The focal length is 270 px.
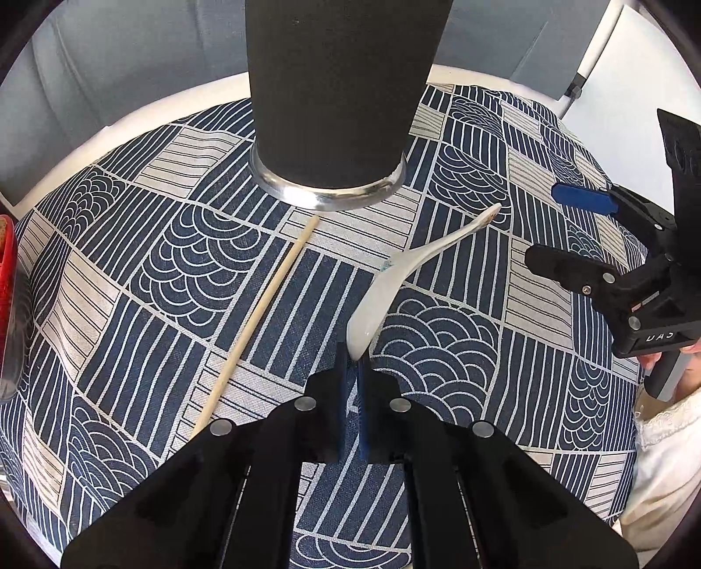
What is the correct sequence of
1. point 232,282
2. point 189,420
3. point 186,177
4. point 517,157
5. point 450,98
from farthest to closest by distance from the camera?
point 450,98
point 517,157
point 186,177
point 232,282
point 189,420

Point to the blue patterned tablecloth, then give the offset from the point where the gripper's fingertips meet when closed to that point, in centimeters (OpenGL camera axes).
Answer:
(451, 372), offset (5.5, -1.2, -0.2)

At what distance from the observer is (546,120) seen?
12.57 inches

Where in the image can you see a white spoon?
(396,281)

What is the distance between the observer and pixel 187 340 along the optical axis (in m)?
0.121

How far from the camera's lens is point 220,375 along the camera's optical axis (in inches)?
4.60

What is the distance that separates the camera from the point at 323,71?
0.088 m

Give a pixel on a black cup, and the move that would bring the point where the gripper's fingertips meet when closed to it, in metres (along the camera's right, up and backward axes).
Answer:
(335, 86), offset (-0.006, 0.122, 0.035)

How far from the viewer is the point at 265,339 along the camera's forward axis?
0.128 meters

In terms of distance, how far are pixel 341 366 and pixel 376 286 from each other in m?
0.049

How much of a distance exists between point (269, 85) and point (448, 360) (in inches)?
6.66

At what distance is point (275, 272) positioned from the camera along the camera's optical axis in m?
0.143

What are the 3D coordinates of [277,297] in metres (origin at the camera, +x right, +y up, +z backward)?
(-0.037, -0.006, -0.137)

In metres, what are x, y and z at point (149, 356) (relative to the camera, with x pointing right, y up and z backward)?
(-0.108, -0.039, -0.112)

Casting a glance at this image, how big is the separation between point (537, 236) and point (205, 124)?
31.0cm

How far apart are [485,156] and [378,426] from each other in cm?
25.4

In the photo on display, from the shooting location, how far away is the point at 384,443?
0.066m

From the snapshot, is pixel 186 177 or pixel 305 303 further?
pixel 186 177

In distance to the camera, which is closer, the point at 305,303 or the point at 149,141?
the point at 305,303

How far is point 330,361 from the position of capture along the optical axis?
0.128m
